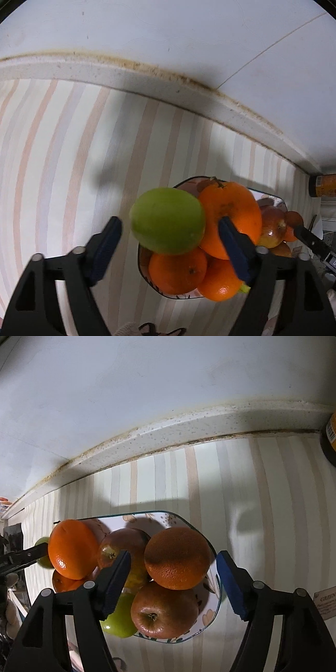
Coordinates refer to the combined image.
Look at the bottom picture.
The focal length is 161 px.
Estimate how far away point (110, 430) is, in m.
0.172
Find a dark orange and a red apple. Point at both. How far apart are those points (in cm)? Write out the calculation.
Dark orange: at (178, 557), depth ≈ 10.9 cm
Red apple: at (164, 610), depth ≈ 10.9 cm
Offset in the image plane ≈ 4.7 cm
Depth offset = 10.9 - 10.9 = 0.0 cm
Total distance = sqrt(offset in the image plane^2 + depth offset^2) = sqrt(4.7^2 + 0.0^2) = 4.7 cm
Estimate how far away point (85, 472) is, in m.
0.247
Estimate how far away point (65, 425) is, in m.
0.140
